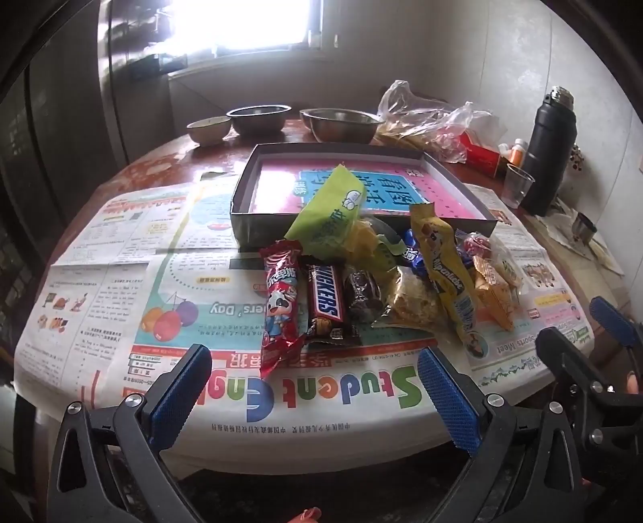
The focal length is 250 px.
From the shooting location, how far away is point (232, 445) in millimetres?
121

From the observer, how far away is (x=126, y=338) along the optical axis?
158 millimetres

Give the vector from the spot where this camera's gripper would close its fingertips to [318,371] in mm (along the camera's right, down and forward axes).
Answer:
(1, 28, 26)

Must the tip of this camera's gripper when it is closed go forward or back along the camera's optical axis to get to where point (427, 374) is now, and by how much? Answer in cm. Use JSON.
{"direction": "back", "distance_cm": 3.2}

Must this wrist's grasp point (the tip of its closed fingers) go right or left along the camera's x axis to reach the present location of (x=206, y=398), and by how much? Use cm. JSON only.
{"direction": "left", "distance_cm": 7.1}

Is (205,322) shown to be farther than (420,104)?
No

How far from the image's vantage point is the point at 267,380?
0.489 ft

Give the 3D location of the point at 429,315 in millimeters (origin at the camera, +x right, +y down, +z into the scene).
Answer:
(80, 28, 163)

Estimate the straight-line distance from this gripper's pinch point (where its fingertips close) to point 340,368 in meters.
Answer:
0.042

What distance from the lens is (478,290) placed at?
173 mm

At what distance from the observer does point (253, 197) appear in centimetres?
28.7

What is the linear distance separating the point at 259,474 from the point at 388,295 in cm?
16.0

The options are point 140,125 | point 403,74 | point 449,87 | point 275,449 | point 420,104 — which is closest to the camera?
point 275,449

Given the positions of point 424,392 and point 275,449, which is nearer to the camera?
point 275,449

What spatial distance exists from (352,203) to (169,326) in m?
0.183

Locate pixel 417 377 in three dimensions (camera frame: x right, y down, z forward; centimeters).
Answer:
(7.1, 7.1, 15.3)

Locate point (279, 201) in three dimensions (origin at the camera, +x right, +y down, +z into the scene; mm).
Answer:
(-44, -87, 281)

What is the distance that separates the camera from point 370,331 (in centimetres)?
18.0

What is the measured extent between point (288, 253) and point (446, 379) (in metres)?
0.152

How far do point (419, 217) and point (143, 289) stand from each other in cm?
24.1

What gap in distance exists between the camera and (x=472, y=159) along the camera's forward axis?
0.465 metres

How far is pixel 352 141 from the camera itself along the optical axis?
0.438 m

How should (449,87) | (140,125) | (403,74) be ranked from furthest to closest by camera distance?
1. (403,74)
2. (449,87)
3. (140,125)

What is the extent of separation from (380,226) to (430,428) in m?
0.162

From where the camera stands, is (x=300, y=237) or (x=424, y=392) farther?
(x=300, y=237)

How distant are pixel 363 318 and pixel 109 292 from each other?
24.7 cm

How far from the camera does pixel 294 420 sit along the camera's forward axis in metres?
0.132
